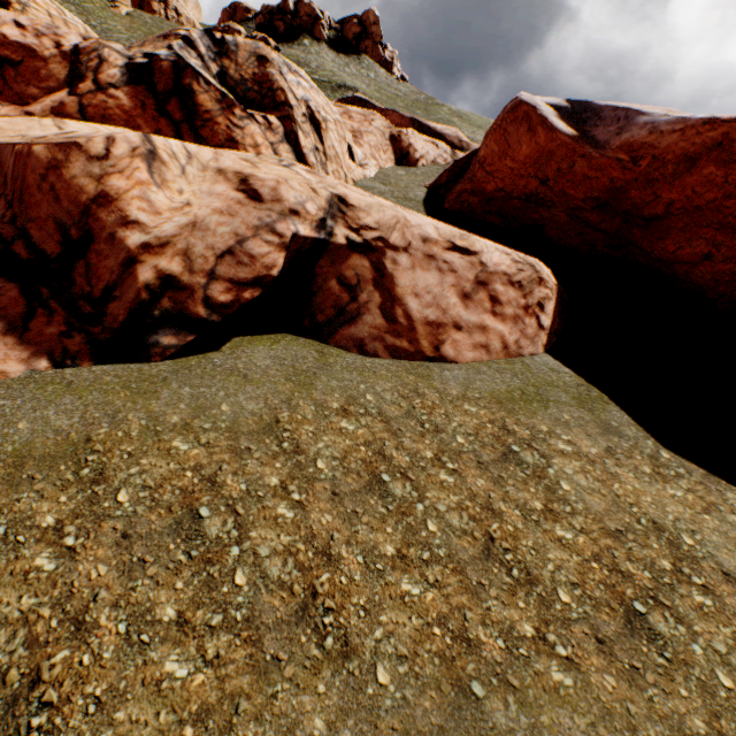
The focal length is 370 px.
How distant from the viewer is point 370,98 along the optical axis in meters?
44.9

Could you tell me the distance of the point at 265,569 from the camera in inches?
200

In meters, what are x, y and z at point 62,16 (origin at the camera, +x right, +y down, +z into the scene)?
(-17.29, -19.90, 20.84)

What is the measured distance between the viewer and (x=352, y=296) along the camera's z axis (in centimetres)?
957

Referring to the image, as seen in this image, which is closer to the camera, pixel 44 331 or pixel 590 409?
pixel 44 331

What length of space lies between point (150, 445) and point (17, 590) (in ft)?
7.43

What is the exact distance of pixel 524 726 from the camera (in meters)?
4.33

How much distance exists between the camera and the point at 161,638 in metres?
4.33

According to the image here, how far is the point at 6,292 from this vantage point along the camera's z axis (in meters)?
6.80

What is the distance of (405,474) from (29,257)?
27.1 ft

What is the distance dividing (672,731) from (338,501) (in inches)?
198

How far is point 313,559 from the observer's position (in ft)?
17.5

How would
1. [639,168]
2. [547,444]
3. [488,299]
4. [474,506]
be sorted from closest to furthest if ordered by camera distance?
[474,506], [547,444], [488,299], [639,168]

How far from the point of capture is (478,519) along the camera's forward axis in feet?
20.8

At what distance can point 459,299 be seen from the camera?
1028 cm

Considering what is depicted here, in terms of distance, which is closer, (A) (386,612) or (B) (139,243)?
(A) (386,612)

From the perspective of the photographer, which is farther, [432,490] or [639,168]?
[639,168]

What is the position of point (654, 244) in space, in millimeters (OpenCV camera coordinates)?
(11750, -5063, 15070)

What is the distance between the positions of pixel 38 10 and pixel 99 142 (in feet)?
74.8

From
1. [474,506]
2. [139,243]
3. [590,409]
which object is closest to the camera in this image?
[474,506]

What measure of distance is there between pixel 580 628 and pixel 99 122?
21.3m

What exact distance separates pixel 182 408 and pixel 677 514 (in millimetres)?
9566

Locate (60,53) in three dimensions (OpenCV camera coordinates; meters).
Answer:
(-12.37, -12.65, 14.80)
